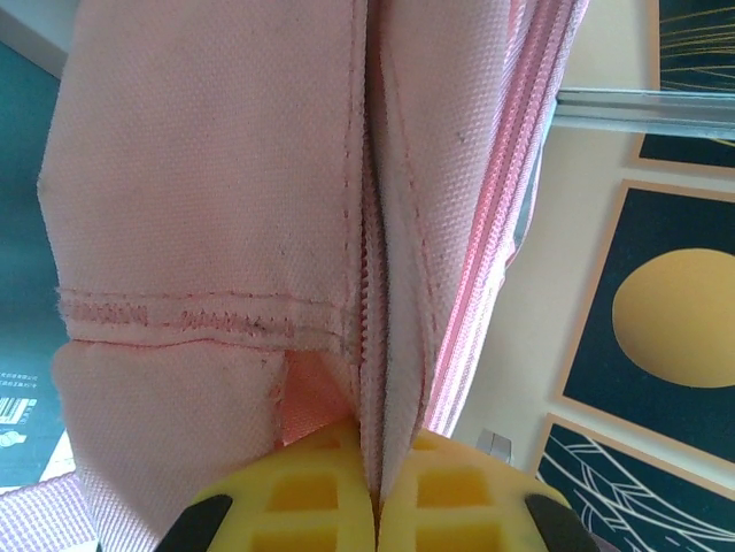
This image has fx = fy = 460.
What's the camera's distance to the barcode seen at column 16, row 411? In centimeters, please. Digits only.
=> 17.3
Who's farther from the camera here, the teal cover seen at column 23, row 173 or the surface at column 583, row 282?
=> surface at column 583, row 282
Tell me the distance from the viewpoint to the surface at column 425, row 102. In centimeters, please. Digits only.
=> 6.8
Estimate depth: the surface at column 351, row 121. In centimeters, please. Digits only.
=> 7.4
